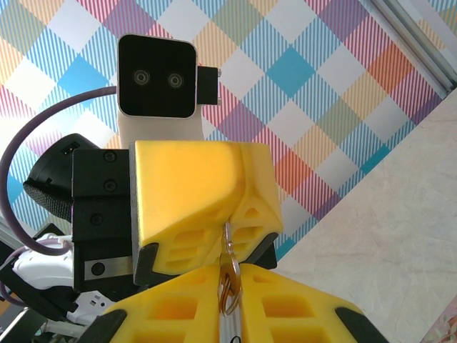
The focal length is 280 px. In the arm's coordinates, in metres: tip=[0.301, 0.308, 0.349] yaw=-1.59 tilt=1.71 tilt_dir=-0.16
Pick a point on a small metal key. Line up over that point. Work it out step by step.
Small metal key: at (229, 275)
Where the gripper would land: (229, 278)
Error right in the picture ≈ 0.005 m
Error up in the picture ≈ -0.009 m
Picture right, in the arm's axes = (cos(yaw), sin(yaw)) = (cos(-1.59), sin(-1.59)) = (-0.019, -1.000)
Picture up, in the arm's axes = (-sin(yaw), cos(yaw)) = (1.000, -0.019)
Move = error right × picture right + error up × picture up = 0.005 × (-0.019, -1.000) + (-0.009) × (1.000, -0.019) = (-0.009, -0.005) m
Goal = tip + move = (0.301, 0.308) + (-0.009, -0.005) = (0.292, 0.303) m
Distance to move = √((-0.009)² + (-0.005)²) = 0.010 m
Lined up to begin with (within 0.02 m)? 0.010 < 0.02, so yes
